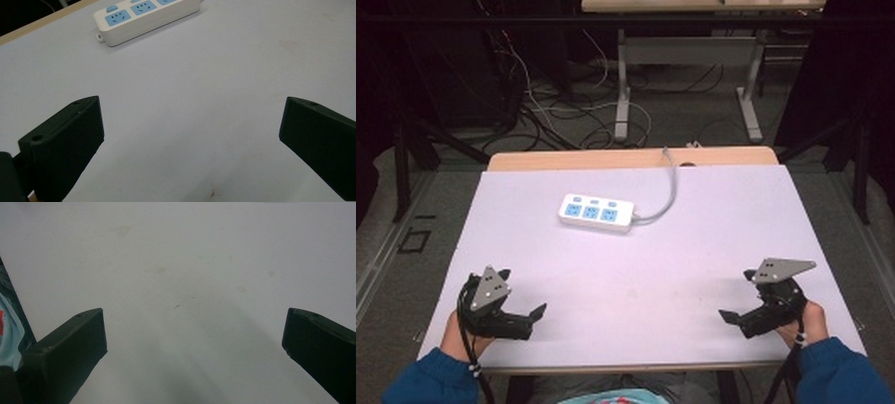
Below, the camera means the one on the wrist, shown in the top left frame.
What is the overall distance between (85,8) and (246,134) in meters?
0.393

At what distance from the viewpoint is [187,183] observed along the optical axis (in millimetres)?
150

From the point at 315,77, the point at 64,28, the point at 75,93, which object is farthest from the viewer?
the point at 64,28

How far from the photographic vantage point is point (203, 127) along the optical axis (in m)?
0.177

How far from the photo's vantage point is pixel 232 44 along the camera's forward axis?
243 mm

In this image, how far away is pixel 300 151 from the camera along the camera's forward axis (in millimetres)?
83

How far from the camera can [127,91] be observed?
21.9 centimetres

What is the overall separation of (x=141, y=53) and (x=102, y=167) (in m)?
0.158

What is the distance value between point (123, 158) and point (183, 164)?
0.058m

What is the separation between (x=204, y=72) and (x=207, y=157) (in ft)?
0.335

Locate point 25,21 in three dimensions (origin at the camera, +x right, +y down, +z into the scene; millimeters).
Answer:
(-1115, -581, 1322)

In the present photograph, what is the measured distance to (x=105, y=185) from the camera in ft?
0.517

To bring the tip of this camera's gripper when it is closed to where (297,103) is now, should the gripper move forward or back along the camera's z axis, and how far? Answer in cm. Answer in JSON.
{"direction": "back", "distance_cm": 3.2}

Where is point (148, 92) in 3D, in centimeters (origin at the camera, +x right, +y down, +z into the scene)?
(-3.5, -1.0, 21.3)

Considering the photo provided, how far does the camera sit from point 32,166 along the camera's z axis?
0.185ft

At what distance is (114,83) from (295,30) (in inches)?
9.77

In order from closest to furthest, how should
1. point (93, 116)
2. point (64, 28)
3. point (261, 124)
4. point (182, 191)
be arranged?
point (93, 116), point (182, 191), point (261, 124), point (64, 28)

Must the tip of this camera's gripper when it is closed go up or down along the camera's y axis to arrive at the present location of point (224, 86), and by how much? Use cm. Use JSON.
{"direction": "up", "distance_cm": 2.4}

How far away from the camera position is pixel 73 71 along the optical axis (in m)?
0.256

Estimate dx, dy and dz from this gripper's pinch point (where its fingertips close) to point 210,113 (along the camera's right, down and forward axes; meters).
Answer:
(0.023, 0.006, 0.071)

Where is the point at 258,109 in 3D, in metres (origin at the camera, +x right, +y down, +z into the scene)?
(0.079, 0.008, 0.181)

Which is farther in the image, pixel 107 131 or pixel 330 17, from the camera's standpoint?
pixel 330 17

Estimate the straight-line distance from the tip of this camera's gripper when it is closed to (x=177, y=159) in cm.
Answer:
6.7

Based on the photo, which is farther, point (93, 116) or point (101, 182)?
point (101, 182)

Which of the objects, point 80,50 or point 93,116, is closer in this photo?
point 93,116

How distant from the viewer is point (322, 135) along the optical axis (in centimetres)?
7.2

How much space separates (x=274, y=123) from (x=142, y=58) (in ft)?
0.591
